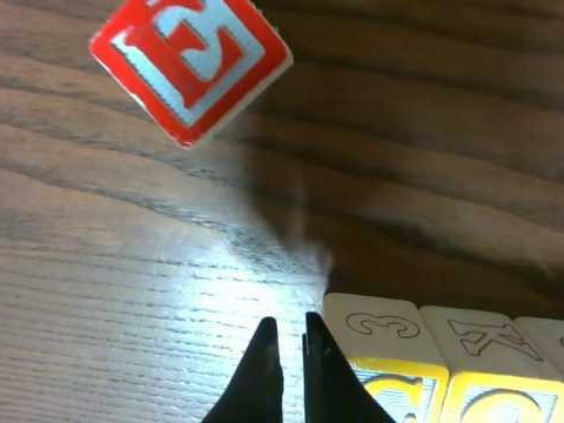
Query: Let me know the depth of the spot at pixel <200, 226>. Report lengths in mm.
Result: around 118mm
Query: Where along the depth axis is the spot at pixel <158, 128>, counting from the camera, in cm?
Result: around 11.0cm
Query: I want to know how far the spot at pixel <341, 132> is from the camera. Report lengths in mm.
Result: around 107mm
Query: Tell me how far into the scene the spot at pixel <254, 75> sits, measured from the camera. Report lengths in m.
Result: around 0.076m
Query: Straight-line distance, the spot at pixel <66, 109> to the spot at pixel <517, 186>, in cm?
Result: around 13.2cm
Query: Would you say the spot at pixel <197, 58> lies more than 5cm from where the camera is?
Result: yes
